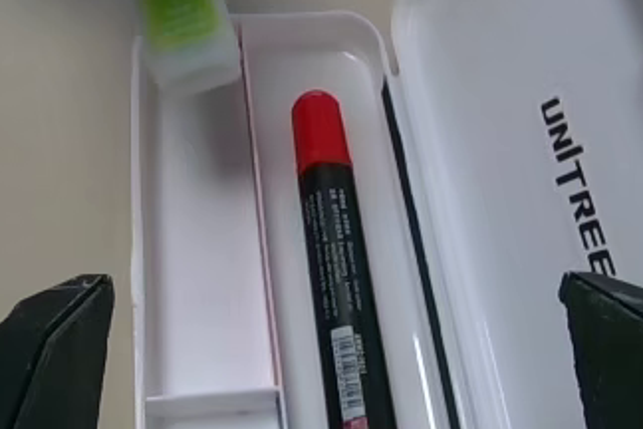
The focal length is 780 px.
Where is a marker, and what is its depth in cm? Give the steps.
Location: (354, 366)
Edges: (313, 290), (370, 281)
Span in pixels = sqrt((370 - 313)^2 + (290 - 281)^2) = 58 px
Real span: about 1.6 cm
Depth = focal length * real span / span in pixels = 780 * 1.6 / 58 = 21.5 cm
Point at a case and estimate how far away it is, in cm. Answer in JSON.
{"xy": [552, 134], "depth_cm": 20.5}
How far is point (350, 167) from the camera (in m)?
0.24
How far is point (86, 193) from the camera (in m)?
0.25
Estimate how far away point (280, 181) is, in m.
0.25
